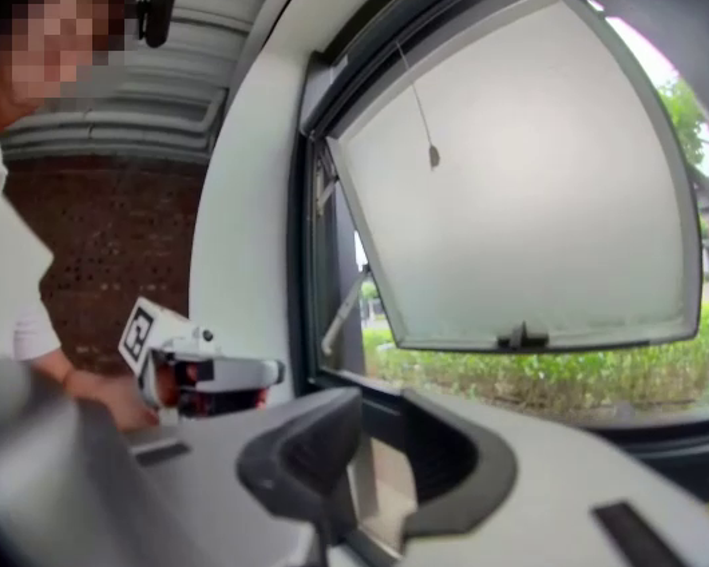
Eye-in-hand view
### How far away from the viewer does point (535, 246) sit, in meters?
0.32 meters

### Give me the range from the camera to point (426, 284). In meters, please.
0.56 meters

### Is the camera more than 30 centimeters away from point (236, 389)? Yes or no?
no

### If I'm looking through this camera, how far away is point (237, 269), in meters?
0.49 meters

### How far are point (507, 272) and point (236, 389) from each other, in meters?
0.52 meters

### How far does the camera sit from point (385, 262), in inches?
26 inches

